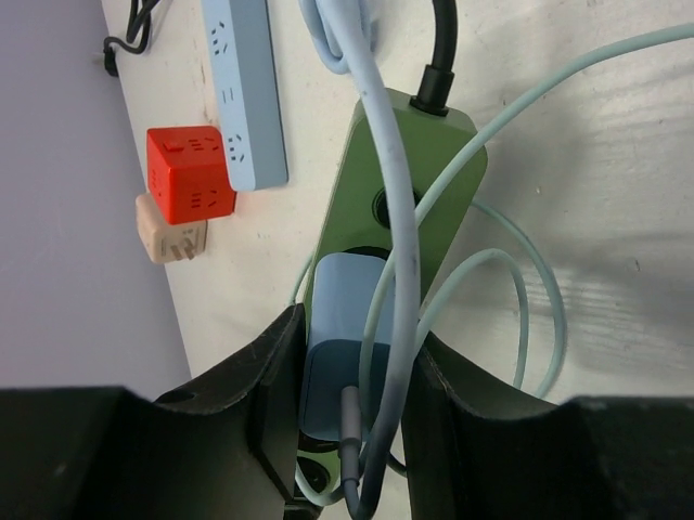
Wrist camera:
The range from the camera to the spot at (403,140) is 121 mm.
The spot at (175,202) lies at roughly 345 mm from the camera.
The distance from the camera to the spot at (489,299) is 190 mm.
